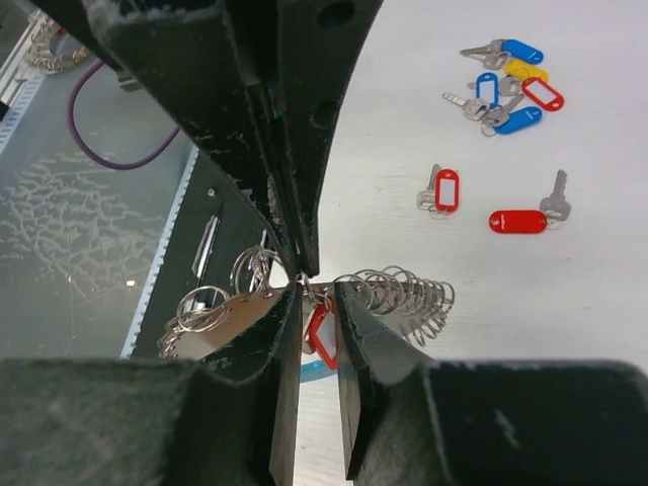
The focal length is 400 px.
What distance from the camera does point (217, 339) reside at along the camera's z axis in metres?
0.173

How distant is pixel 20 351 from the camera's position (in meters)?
0.428

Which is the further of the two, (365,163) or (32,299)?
(32,299)

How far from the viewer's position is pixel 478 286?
0.344 meters

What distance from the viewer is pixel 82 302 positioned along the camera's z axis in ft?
1.430

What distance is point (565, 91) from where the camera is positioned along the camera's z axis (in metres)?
0.403

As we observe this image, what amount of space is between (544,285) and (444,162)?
0.497ft

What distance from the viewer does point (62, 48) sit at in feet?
2.188

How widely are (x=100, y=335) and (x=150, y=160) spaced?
223 millimetres

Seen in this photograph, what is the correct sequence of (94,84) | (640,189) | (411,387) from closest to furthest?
(411,387), (640,189), (94,84)

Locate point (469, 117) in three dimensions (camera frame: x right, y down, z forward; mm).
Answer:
(154, -134, 416)

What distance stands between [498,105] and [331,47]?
0.394 metres

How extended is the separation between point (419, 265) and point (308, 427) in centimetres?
17.2

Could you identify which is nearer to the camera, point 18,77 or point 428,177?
point 428,177

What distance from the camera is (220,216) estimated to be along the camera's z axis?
439mm

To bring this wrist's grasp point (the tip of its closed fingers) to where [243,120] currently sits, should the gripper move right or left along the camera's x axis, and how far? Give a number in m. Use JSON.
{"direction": "left", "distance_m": 0.017}

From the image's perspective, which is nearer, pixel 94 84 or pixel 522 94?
pixel 522 94

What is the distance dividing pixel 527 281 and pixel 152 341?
0.356 metres

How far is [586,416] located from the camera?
3.2cm

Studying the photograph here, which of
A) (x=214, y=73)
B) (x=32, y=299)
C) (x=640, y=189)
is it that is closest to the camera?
(x=214, y=73)

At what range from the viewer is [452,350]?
32.8 centimetres

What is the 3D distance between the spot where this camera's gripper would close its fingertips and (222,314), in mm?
50

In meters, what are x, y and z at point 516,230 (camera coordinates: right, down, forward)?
(0.173, -0.013, 0.353)

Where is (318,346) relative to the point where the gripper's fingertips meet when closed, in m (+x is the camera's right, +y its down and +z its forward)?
(-0.001, 0.029, 0.029)

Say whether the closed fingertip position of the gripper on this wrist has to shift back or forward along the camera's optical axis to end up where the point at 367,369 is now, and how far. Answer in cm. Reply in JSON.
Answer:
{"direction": "back", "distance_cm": 7.8}

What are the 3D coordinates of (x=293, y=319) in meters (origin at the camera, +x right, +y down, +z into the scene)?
(-0.008, 0.020, 0.106)
